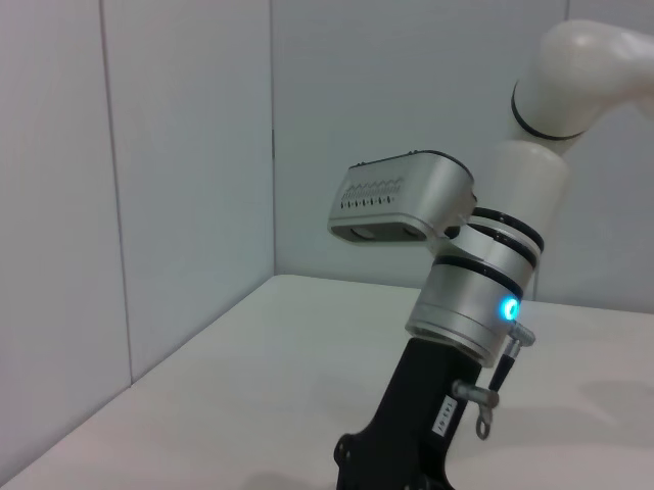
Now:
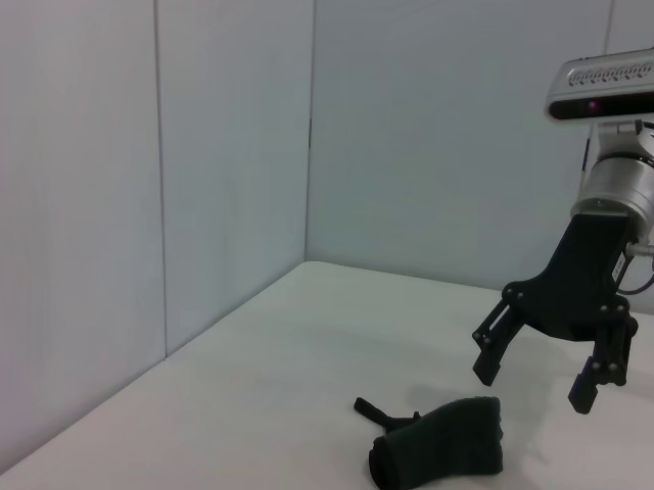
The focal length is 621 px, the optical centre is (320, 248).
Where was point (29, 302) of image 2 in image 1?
out of view
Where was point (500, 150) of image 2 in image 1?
[464, 153]
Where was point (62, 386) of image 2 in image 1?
[19, 423]
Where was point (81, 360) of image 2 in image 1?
[37, 394]
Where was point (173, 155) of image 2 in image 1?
[127, 173]
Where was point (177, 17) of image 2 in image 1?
[124, 30]
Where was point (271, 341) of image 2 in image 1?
[241, 360]
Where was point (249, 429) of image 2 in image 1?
[221, 455]
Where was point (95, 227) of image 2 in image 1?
[46, 252]
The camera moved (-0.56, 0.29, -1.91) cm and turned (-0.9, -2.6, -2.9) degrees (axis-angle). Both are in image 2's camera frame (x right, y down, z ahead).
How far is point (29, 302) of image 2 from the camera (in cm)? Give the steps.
In image 1: out of view, so can't triangulate
Depth by eye ≈ 48.2 cm
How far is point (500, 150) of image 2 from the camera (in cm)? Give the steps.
In image 1: (464, 153)
Lens distortion: small
With the camera's turn undone = (464, 153) rotated by (0.9, 2.6, 2.9) degrees = (499, 150)
Shift in x = 499 - 500 = -1 px, too small to triangulate
Depth by eye ≈ 87.5 cm
